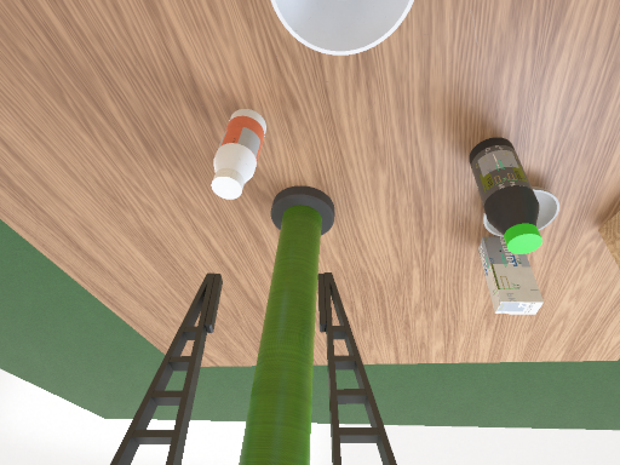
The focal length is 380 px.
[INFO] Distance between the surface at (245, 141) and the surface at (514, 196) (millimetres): 273 mm
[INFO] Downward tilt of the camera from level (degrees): 41°
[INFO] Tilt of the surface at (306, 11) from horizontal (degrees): 63°
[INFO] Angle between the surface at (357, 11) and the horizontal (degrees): 56°
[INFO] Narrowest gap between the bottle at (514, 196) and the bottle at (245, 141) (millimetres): 243 mm
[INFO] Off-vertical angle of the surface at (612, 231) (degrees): 0°
